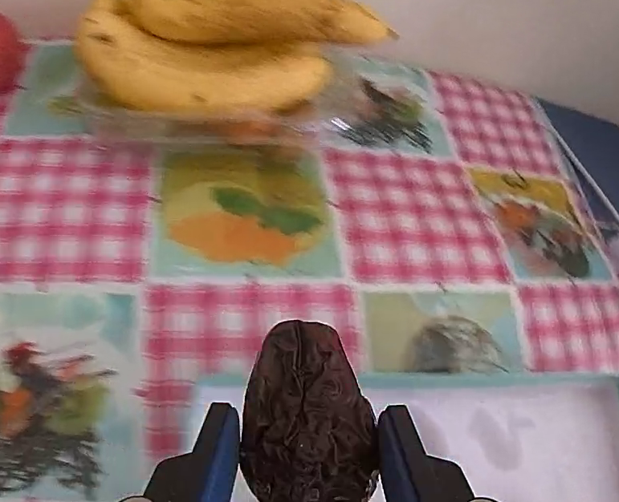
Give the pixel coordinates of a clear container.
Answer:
(206, 127)

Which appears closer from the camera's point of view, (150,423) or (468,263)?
(150,423)

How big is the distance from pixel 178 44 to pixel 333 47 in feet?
0.362

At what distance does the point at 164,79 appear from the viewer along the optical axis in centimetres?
27.2

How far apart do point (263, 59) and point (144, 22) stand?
8.3cm

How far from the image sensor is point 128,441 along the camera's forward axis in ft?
0.739

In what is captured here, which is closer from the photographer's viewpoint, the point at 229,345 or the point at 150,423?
the point at 150,423

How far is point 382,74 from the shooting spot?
43.9cm

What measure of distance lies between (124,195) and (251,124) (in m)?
0.092

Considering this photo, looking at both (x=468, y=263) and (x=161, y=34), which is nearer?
(x=161, y=34)

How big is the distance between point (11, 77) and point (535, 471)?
0.479 m

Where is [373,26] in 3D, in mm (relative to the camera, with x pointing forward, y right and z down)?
(314, 44, -156)

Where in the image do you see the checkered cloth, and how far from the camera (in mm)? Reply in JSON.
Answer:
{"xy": [70, 203], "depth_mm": 285}

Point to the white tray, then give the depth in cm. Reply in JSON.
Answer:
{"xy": [535, 429], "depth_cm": 27.9}

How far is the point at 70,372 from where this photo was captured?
0.772ft

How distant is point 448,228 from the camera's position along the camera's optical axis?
13.56 inches

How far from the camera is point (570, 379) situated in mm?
282

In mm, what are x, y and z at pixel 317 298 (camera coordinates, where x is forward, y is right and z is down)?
(289, 5, 28)

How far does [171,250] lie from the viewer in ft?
0.928

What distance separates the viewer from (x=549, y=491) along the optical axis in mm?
257
